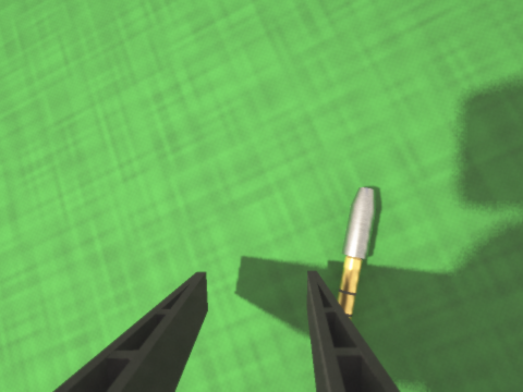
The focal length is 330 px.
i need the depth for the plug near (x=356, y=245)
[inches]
4.5

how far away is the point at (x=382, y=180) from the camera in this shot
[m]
0.124

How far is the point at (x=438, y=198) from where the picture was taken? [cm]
11.7

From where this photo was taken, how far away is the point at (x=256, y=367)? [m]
0.127

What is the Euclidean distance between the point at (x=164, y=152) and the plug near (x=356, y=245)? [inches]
3.7

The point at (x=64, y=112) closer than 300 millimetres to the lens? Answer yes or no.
Yes.

